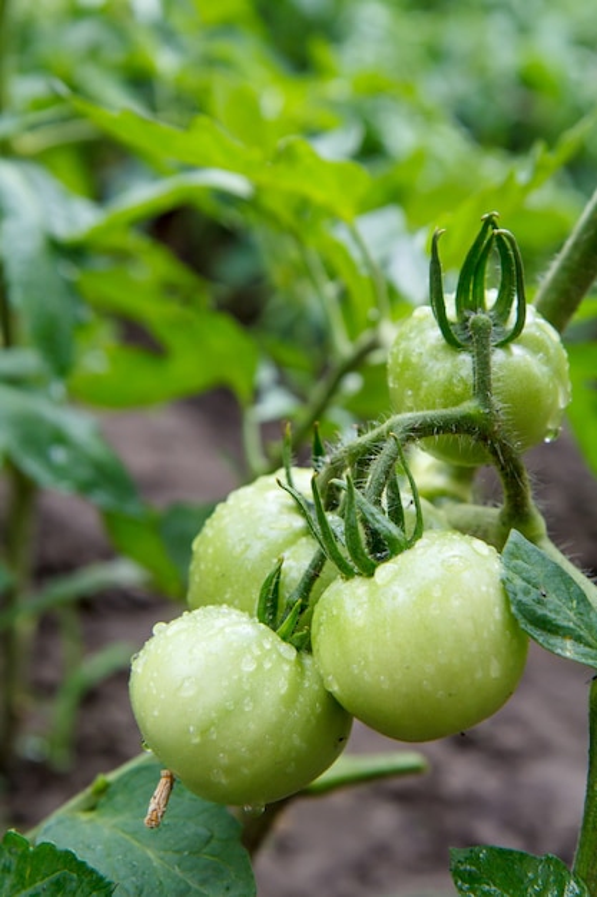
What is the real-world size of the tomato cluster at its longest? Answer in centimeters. 14.5 cm
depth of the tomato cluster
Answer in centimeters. 40.3 cm
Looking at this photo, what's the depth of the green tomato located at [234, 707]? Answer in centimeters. 40.6 cm
